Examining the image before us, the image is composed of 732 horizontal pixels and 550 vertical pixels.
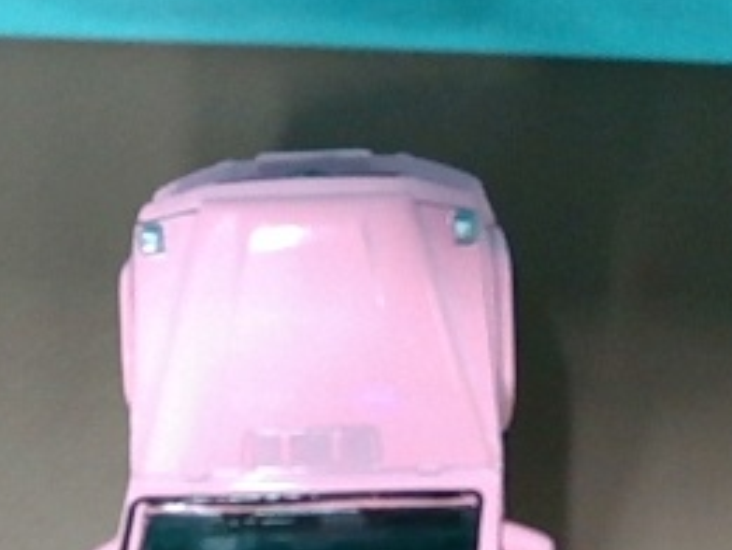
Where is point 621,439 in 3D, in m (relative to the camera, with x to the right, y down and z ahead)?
(0.044, 0.028, 0.182)

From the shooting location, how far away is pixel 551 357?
0.603 feet

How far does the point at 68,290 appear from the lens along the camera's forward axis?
0.191 meters

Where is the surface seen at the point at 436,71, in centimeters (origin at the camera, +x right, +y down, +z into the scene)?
(1.2, -3.4, 18.4)

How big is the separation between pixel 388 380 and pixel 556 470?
56 mm

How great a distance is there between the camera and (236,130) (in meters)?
0.187

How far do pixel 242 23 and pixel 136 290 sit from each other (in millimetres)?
43

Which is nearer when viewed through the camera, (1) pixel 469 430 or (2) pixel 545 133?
(1) pixel 469 430

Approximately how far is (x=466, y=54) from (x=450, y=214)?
0.155ft

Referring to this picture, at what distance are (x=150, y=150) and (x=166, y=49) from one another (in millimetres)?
17

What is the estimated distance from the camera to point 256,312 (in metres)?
0.143

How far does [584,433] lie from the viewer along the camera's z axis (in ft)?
0.601

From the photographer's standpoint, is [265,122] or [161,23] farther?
[265,122]

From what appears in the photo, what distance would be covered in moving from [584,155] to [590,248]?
16 mm

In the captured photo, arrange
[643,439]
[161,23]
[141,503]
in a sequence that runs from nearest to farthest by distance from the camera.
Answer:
[141,503], [161,23], [643,439]

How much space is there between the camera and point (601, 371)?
0.599 ft

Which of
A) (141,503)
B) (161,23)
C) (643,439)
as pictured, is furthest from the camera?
(643,439)

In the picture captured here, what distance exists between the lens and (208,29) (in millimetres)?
169

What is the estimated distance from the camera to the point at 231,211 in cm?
14.6

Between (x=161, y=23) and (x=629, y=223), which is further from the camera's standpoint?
(x=629, y=223)

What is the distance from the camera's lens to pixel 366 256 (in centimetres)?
14.4

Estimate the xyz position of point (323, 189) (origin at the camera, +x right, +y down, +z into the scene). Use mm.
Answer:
(-5, -11, 147)

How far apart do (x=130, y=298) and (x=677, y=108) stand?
9.5cm
